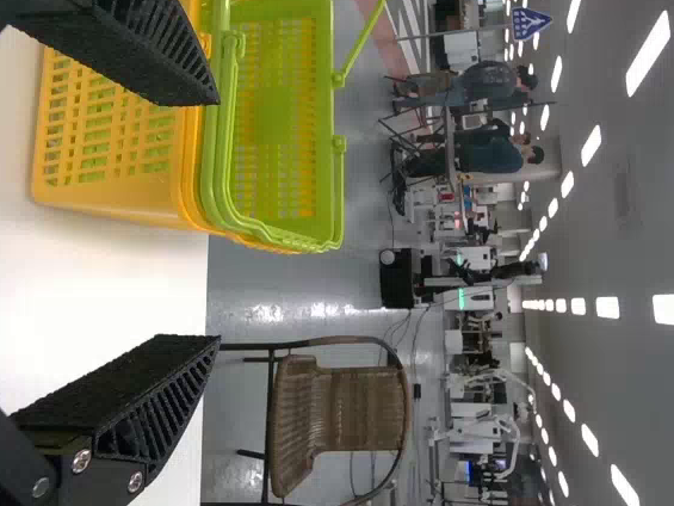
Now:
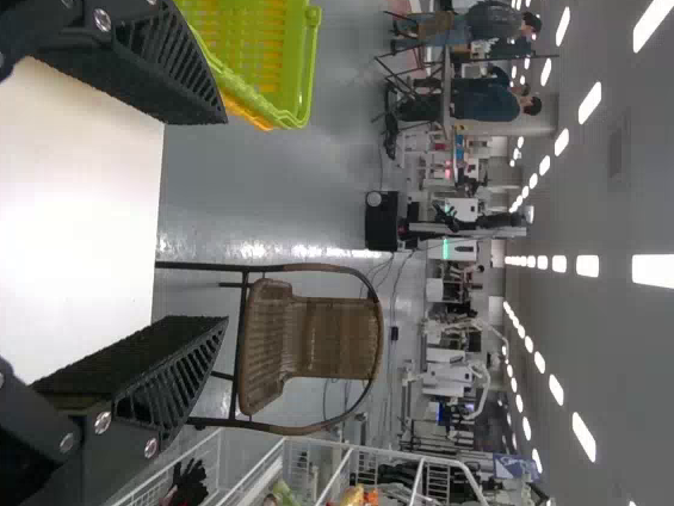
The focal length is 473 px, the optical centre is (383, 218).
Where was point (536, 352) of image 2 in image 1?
[564, 400]
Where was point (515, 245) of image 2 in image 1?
[532, 291]
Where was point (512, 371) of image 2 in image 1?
[541, 422]
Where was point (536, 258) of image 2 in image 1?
[554, 301]
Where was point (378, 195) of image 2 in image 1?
[391, 252]
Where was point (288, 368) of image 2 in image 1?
[316, 443]
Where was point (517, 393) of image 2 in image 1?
[548, 445]
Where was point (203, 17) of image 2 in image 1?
[242, 152]
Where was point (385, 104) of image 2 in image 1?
[392, 163]
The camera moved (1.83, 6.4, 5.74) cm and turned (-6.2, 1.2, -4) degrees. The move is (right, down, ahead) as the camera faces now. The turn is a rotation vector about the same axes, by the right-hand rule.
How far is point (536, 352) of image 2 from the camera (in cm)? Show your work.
In image 1: (564, 400)
Lens distortion: small
Without the rotation = (564, 400) rotated by (6.2, -1.2, 4) degrees = (536, 353)
Disparity in y = 353 - 352 = 1 px, too small to triangulate
Estimated depth ≈ 847.3 cm
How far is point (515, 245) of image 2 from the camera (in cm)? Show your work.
In image 1: (532, 291)
Lens distortion: small
Without the rotation = (532, 291) rotated by (6.2, -1.2, 4) degrees = (516, 249)
Disparity in y = 249 - 245 = 4 px, too small to triangulate
Estimated depth ≈ 851.8 cm
